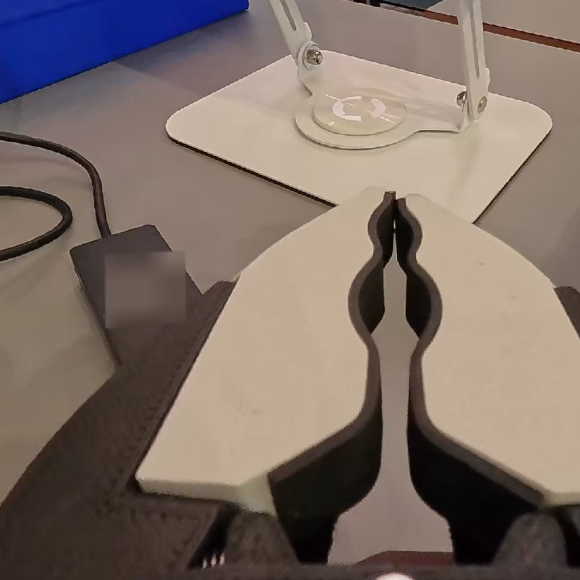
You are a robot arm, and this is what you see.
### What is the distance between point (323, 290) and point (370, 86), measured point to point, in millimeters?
331 millimeters

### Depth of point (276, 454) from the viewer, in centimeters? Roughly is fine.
7 centimeters

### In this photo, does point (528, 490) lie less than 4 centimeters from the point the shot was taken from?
no

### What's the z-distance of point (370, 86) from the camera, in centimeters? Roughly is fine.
38 centimeters

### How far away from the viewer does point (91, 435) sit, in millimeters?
79 millimeters

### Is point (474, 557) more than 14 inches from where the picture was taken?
no

